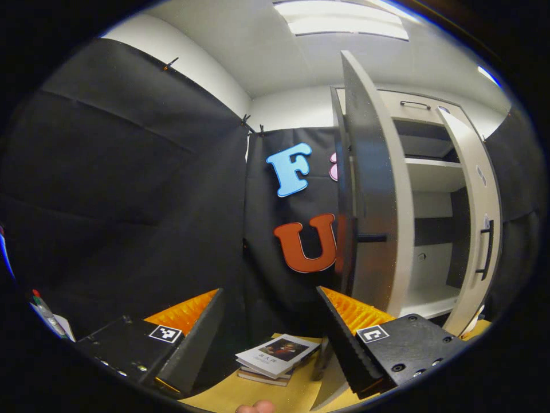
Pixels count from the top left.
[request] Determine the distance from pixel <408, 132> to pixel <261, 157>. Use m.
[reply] 0.79 m
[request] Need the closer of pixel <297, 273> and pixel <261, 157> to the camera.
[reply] pixel <297, 273>
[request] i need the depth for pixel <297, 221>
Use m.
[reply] 0.91 m
